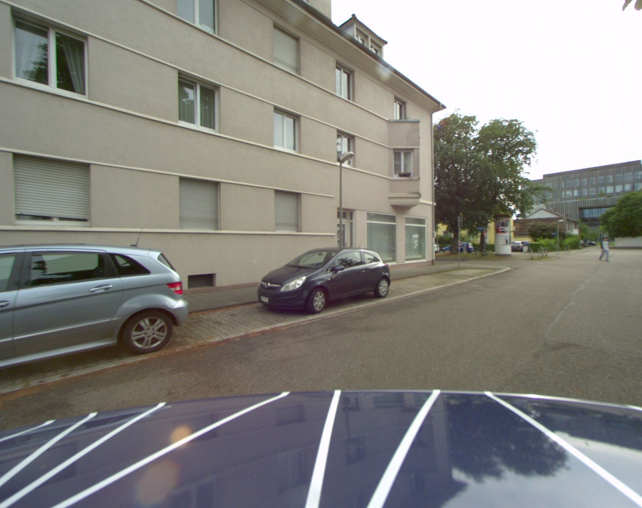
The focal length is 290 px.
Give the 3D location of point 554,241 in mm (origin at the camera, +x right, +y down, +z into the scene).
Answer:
(34525, -1778, 40954)

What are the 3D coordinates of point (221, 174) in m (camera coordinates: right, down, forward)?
(-3.01, -2.43, 9.08)

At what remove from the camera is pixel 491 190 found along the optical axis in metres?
27.4

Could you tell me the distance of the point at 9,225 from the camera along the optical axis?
21.1 ft

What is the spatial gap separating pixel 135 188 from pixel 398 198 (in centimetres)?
1138

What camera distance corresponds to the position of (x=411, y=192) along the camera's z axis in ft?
48.7

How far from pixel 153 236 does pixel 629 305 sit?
12.7m

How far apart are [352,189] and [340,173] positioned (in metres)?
2.73

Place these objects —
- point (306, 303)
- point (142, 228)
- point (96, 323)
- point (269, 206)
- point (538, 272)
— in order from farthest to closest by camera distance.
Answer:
point (538, 272) > point (269, 206) > point (142, 228) > point (306, 303) > point (96, 323)

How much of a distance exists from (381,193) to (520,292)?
7.57m

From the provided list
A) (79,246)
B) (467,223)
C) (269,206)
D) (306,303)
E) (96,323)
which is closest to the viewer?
(96,323)

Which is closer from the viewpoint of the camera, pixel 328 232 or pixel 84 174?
pixel 84 174

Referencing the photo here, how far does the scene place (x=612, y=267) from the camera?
16.8 metres

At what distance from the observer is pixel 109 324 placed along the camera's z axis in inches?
162

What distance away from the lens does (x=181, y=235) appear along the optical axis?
848 centimetres

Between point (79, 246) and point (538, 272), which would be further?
point (538, 272)

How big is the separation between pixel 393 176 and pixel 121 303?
13582 millimetres

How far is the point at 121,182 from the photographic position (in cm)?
751

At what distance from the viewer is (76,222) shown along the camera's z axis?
7.13m

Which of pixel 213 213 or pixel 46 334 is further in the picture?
pixel 213 213

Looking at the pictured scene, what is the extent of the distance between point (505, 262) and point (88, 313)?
2471 centimetres

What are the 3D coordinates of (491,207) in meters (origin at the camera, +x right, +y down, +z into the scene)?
(17.10, -4.65, 27.96)

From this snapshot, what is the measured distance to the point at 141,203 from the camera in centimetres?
782
